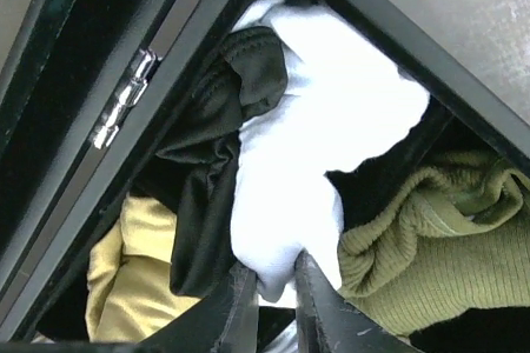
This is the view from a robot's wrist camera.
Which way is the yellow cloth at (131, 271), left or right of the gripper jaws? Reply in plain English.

For alignment with the yellow cloth at (131, 271), the direction of travel is left.

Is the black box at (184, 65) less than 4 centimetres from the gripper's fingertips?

no

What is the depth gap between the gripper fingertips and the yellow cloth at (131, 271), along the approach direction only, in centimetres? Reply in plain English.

In the pointing direction, the distance still to close between the jaws and the yellow cloth at (131, 271) is 1.6 centimetres.

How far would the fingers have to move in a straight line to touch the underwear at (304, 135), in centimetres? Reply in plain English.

Measured from the fingertips, the underwear at (304, 135) is 4.5 centimetres away.

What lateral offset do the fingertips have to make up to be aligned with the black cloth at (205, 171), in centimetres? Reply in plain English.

For the fingers to line up with the black cloth at (205, 171), the hand should shift 2.2 centimetres left.

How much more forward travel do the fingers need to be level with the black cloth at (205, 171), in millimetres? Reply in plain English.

The remaining forward travel before the fingers are even with the black cloth at (205, 171) is 18 millimetres.

